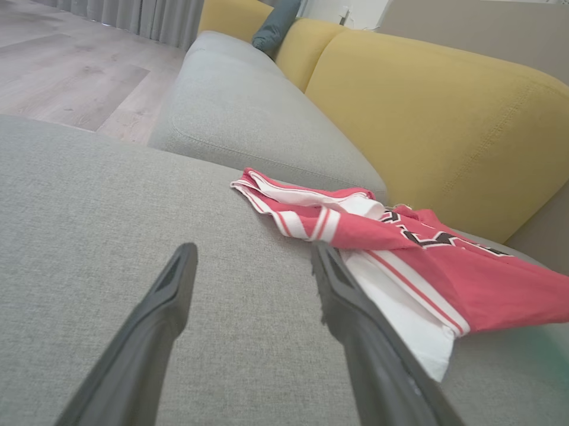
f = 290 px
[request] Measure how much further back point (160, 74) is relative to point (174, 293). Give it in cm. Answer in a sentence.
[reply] Along the optical axis, point (160, 74) is offset behind point (174, 293) by 197.9 centimeters.
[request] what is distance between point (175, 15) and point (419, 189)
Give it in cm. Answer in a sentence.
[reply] Point (175, 15) and point (419, 189) are 342.9 centimeters apart.
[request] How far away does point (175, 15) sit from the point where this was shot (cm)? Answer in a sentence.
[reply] Along the camera's viewing axis, point (175, 15) is 302.3 centimeters out.
